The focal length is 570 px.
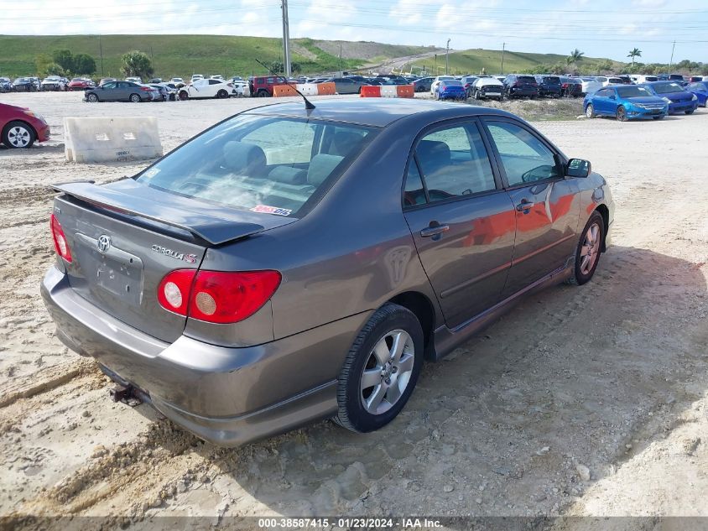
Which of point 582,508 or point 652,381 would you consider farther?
point 652,381

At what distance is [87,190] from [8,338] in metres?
1.71

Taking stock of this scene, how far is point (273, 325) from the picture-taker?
246cm

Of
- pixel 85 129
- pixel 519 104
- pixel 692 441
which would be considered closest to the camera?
pixel 692 441

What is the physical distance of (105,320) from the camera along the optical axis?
2815 millimetres

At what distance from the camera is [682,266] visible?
5.84 m

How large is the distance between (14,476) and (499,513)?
2.31 m

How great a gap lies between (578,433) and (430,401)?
0.84 m

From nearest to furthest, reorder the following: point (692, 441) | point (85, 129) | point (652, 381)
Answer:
1. point (692, 441)
2. point (652, 381)
3. point (85, 129)

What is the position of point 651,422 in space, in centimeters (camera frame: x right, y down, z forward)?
(170, 90, 327)

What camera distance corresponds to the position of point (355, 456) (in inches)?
117

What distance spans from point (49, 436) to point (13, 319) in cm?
169

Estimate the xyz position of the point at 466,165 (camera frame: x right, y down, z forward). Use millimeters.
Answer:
(734, -650, 3718)

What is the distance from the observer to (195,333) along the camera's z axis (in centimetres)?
246

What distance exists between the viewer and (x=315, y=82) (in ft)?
167

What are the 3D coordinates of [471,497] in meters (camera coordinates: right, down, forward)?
(0.56, 1.10, 2.70)

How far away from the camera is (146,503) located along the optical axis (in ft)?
8.61

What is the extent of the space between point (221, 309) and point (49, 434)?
57.7 inches

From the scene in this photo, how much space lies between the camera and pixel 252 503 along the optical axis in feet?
8.69

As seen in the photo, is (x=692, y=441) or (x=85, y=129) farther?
(x=85, y=129)

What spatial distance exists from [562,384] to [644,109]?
24.0 m

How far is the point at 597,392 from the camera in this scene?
359 centimetres

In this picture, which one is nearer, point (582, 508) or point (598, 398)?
point (582, 508)
